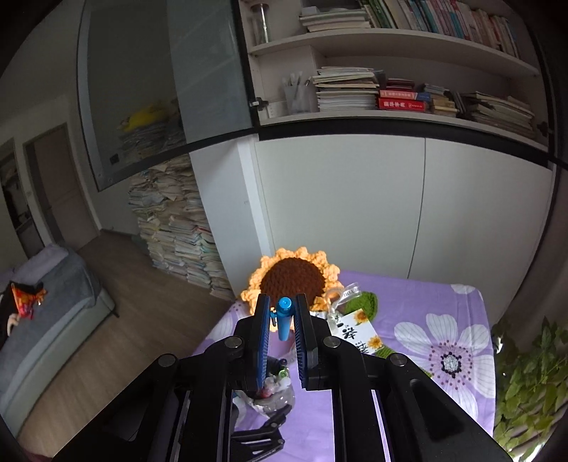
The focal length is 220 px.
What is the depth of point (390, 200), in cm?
58.6
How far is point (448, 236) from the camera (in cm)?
55.0
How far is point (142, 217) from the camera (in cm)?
131.5
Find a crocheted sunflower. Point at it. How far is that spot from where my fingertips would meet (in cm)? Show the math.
Where the fingertips would meet: pixel (283, 303), depth: about 12.9 cm
Crocheted sunflower: pixel (288, 273), depth: about 43.0 cm
Ahead = object depth - fingertip depth = 43.0 - 12.9 = 30.1 cm
Right of the fingertips: about 1.2 cm
Down from the fingertips: about 2.3 cm
Straight-line distance = sqrt(ahead^2 + right^2 + down^2) = sqrt(30.1^2 + 1.2^2 + 2.3^2) = 30.2 cm
